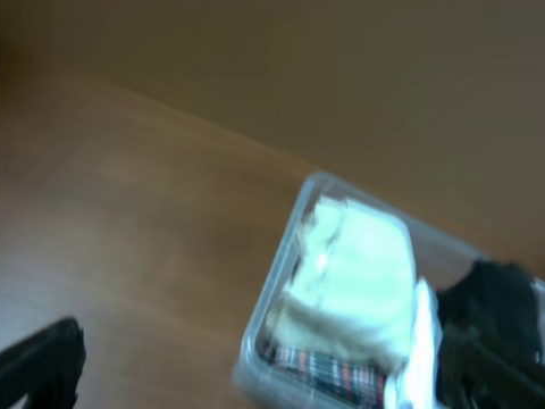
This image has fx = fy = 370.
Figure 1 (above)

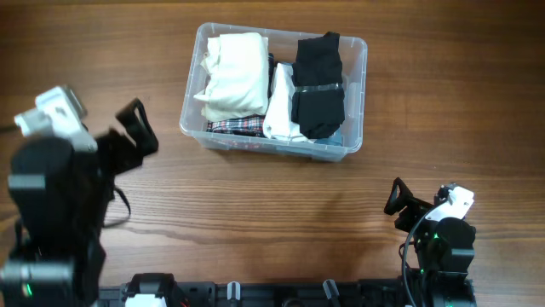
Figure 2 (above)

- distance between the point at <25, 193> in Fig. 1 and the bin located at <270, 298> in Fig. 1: 370 mm.
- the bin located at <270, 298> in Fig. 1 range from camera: 363 mm.
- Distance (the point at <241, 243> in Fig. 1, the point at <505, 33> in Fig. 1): 458 mm.
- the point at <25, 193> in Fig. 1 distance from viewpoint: 488 mm.
